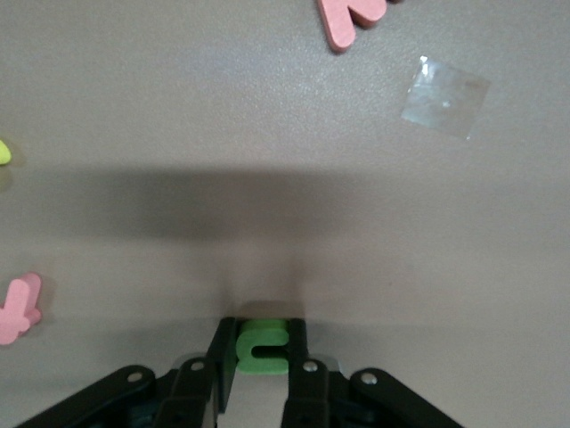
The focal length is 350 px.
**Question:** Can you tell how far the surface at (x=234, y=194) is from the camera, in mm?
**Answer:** Looks like 144 millimeters.

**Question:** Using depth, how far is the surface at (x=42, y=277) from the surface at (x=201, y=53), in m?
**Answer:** Best guess: 0.119 meters.

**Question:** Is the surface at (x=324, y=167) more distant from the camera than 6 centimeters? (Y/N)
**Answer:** Y

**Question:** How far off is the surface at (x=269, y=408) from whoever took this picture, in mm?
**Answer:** That's 165 millimeters.

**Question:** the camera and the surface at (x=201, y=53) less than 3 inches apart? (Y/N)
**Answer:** N

